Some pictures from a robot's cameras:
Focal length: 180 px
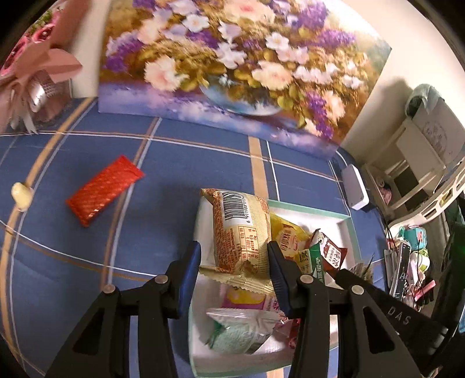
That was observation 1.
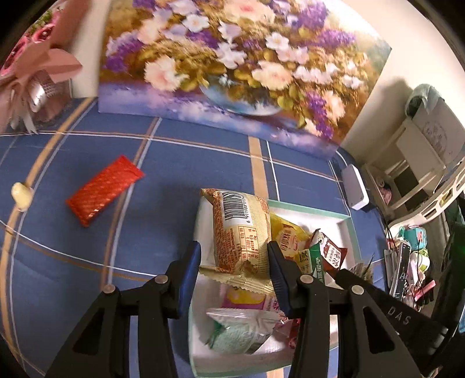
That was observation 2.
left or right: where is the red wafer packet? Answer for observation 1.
Left
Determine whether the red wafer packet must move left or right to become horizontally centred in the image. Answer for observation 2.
Right
